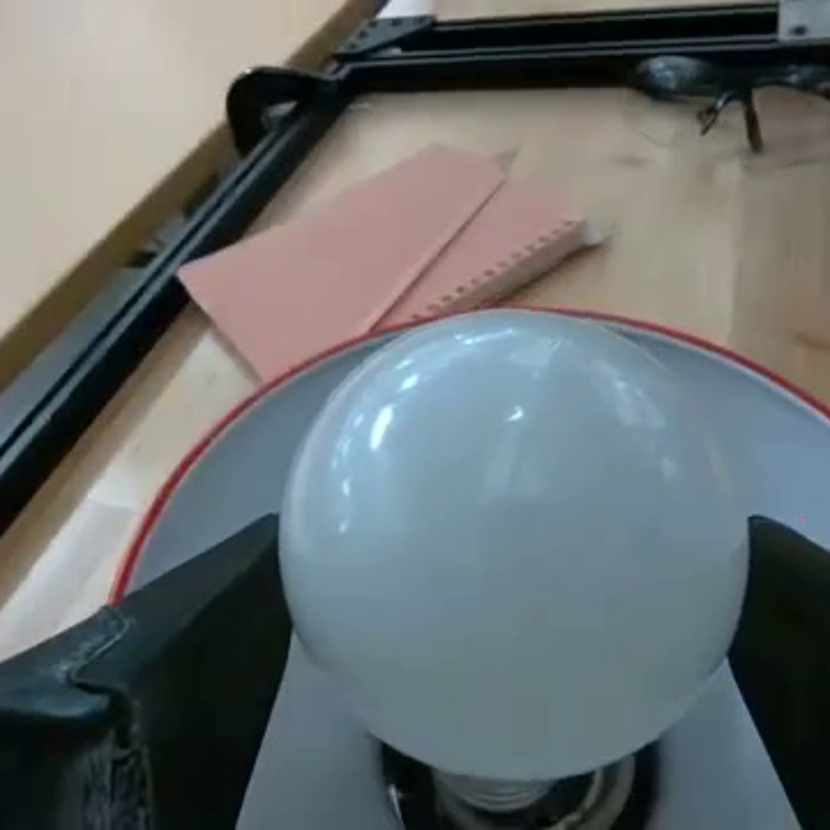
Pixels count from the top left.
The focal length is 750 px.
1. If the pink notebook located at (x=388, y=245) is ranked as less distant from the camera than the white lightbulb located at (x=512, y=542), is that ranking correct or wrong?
Wrong.
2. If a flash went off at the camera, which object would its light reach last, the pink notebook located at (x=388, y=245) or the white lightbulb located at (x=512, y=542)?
The pink notebook.
